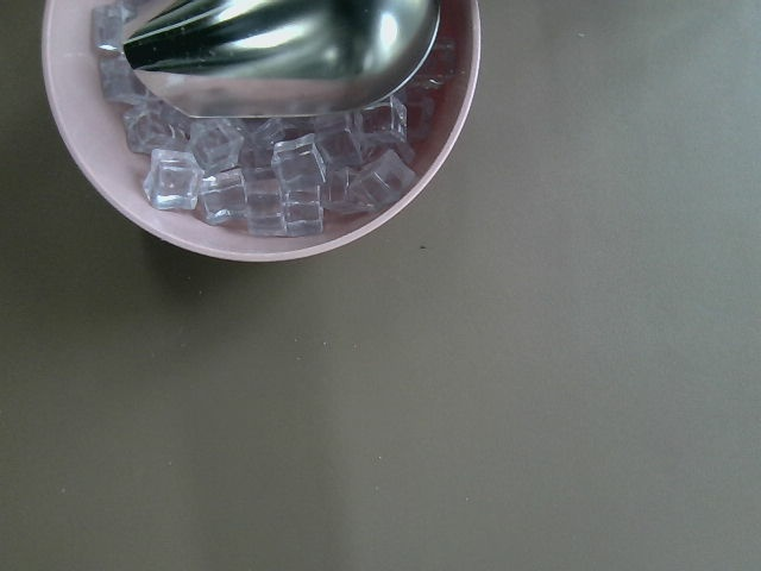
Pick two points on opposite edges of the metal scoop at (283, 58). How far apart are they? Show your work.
Physical size ≈ 14.1 cm
Endpoints: (126, 58), (425, 58)
Size in the image = 425 - 126 = 299 px
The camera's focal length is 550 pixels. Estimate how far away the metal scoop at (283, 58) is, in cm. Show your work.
Distance = focal length * physical size / size in the image = 550 * 14.1 / 299 = 25.9 cm
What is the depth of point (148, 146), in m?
0.286
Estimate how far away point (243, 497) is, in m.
0.344
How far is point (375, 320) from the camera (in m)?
0.343
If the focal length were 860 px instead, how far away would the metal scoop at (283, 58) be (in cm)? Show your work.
Distance = focal length * physical size / size in the image = 860 * 14.1 / 299 = 40.6 cm
